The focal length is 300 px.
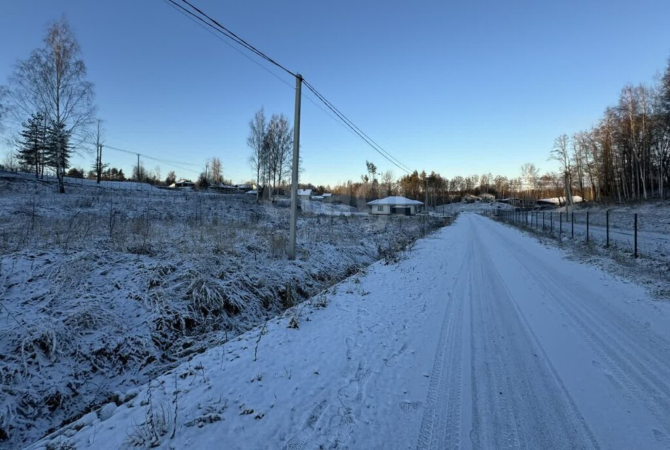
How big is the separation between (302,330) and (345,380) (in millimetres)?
1799

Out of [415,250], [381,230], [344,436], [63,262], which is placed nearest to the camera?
[344,436]

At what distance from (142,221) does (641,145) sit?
56404 mm

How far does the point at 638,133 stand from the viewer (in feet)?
129

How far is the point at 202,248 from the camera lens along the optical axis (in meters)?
8.75

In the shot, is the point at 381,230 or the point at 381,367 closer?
the point at 381,367

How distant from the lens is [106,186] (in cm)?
3666

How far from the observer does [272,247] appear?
10.4 metres

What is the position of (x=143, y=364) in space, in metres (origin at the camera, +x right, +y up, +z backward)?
(-2.93, -2.14, -4.56)

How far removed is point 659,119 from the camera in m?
33.0

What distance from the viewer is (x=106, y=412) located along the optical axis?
3.25 metres

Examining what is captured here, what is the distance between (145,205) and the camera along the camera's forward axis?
2303 cm

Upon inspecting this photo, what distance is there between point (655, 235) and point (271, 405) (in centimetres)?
2410

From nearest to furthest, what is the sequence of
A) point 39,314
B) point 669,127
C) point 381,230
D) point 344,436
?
point 344,436, point 39,314, point 381,230, point 669,127

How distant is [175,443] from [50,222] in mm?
12303

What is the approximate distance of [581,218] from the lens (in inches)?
1553

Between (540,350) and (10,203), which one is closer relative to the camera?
(540,350)

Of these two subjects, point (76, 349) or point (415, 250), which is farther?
point (415, 250)

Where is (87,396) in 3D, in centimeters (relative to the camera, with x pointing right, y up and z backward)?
(-328, -227, -395)

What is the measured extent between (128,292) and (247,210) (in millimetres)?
21388

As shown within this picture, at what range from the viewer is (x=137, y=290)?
5.82 meters

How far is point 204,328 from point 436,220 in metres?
42.7

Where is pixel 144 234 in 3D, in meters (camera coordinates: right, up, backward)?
(-5.93, -0.29, -9.28)
